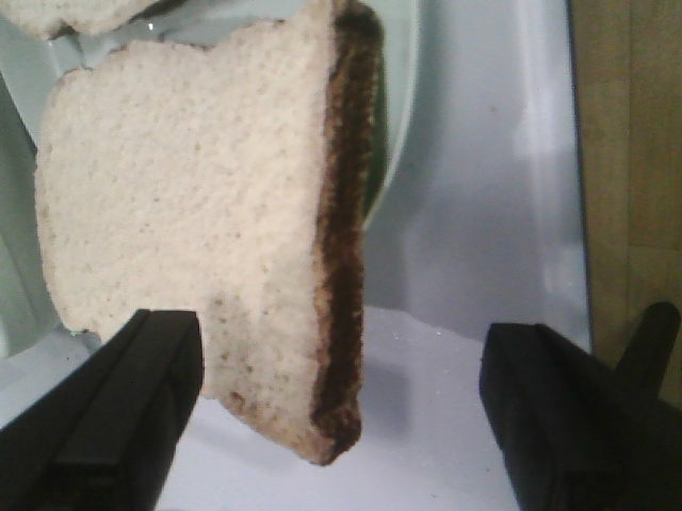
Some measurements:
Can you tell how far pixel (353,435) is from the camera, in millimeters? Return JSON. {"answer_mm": 129}
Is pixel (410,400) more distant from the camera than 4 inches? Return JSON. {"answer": true}
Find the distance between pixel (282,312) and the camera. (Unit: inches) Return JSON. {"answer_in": 5.0}
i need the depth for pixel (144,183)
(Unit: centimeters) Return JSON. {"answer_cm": 15.5}
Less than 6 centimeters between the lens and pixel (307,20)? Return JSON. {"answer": false}
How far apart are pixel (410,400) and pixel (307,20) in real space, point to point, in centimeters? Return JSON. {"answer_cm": 12.2}
